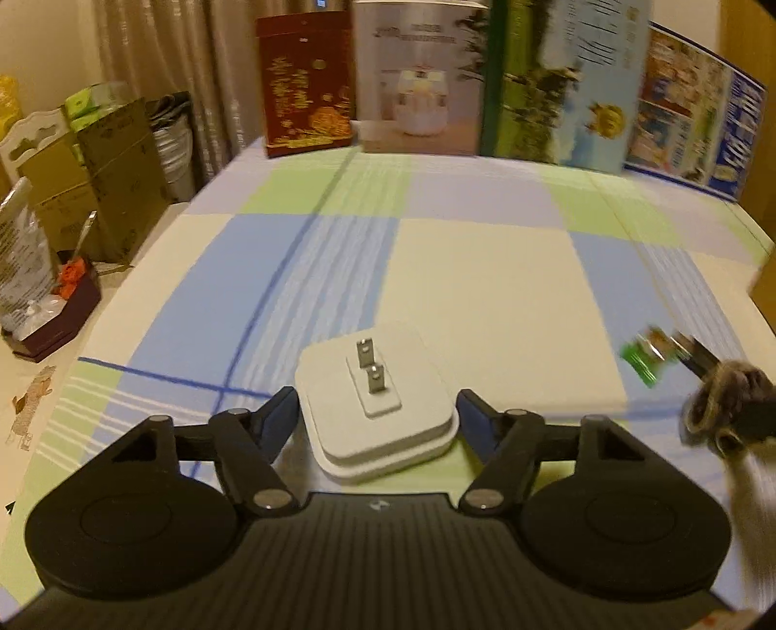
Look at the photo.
What would you say the width of the white plug-in charger is?
about 2.3 inches
Now find how far the candy @ x=645, y=359 is from the white plug-in charger @ x=388, y=436.
about 6.4 inches
